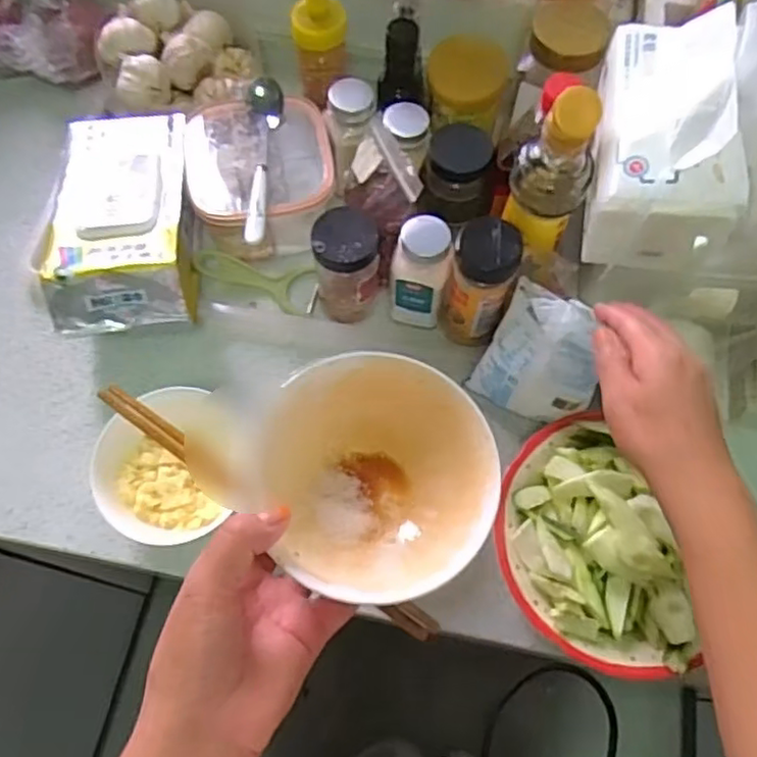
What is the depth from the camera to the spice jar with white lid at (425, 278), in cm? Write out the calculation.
Opposite edges: (433, 215), (406, 324)
Real span across the line of sight: about 10.3 cm
Apparent span = sqrt((433 - 406)^2 + (324 - 215)^2) = 112 px
Focal length: about 660 px
Distance from the camera = focal length * real span / apparent span = 660 * 10.3 / 112 = 60.7 cm
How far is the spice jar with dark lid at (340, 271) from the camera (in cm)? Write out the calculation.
Opposite edges: (343, 205), (347, 323)
Real span across the line of sight: about 10.9 cm
Apparent span = sqrt((347 - 343)^2 + (323 - 205)^2) = 118 px
Distance from the camera = focal length * real span / apparent span = 660 * 10.9 / 118 = 61.0 cm
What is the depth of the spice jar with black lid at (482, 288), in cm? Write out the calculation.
Opposite edges: (495, 217), (467, 345)
Real span across the line of sight: about 11.7 cm
Apparent span = sqrt((495 - 467)^2 + (345 - 217)^2) = 131 px
Distance from the camera = focal length * real span / apparent span = 660 * 11.7 / 131 = 58.9 cm
